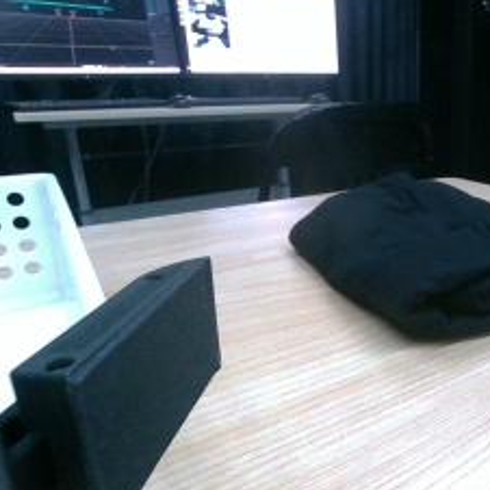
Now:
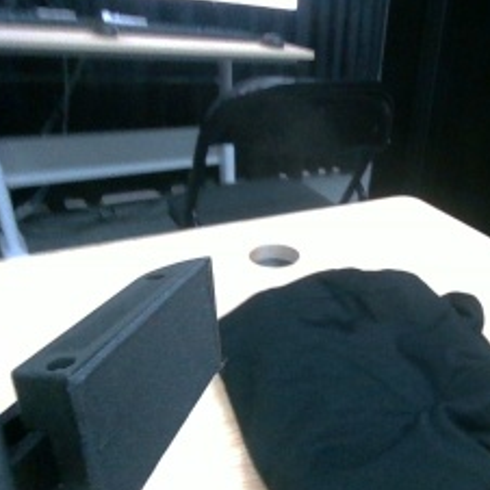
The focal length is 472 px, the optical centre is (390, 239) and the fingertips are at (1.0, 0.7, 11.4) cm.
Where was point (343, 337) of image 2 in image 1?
[400, 216]
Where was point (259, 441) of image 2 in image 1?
[337, 264]
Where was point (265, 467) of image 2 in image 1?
[343, 276]
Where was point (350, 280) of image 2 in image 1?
[402, 182]
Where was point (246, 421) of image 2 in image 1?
[325, 264]
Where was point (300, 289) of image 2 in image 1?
[363, 190]
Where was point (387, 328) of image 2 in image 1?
[435, 216]
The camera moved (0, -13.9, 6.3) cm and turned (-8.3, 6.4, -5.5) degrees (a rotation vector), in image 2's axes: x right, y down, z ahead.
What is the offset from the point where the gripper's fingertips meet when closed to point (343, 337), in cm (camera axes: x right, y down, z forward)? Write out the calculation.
Same point in image 1: (400, 216)
Lens distortion: small
Without the rotation = (400, 216) rotated by (8.3, -6.4, 5.5) degrees = (352, 145)
Disparity in y = 145 - 337 = -192 px
Pixels from centre = 145 - 239 = -94 px
Depth = (focal length * move down - pixels from centre * move ahead) / disparity = (472 * (-13.9) - (-94) * 6.3) / (-192) = (-6560.8 - (-592.2)) / (-192) = -5968.6 / (-192) = 31.1 cm
Right of the camera = (x - centre x) * depth / focal length = (343 - 390) * 31.1 / 472 = -3.1 cm
Down from the camera = (y - centre y) * depth / focal length = (337 - 239) * 31.1 / 472 = 6.5 cm
From the fingertips = (right, down, depth) - fingertips = (-3.1, 6.5, 31.1) - (1.0, 0.7, 11.4) = (-4.1, 5.8, 19.7) cm
Between the fingers? no
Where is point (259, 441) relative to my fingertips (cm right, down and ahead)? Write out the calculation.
Same point in image 1: (337, 264)
Lens distortion: small
Without the rotation = (337, 264) rotated by (8.3, -6.4, 5.5) degrees = (284, 187)
Disparity in y = 187 - 441 = -254 px
Pixels from centre = 187 - 239 = -52 px
Depth = (focal length * move down - pixels from centre * move ahead) / disparity = (472 * (-13.9) - (-52) * 6.3) / (-254) = (-6560.8 - (-327.6)) / (-254) = -6233.2 / (-254) = 24.5 cm
Right of the camera ~ -6.9 cm
Down from the camera ~ 10.6 cm
From the fingertips = (right, down, depth) - fingertips = (-6.9, 10.6, 24.5) - (1.0, 0.7, 11.4) = (-7.9, 9.9, 13.1) cm
Between the fingers? no
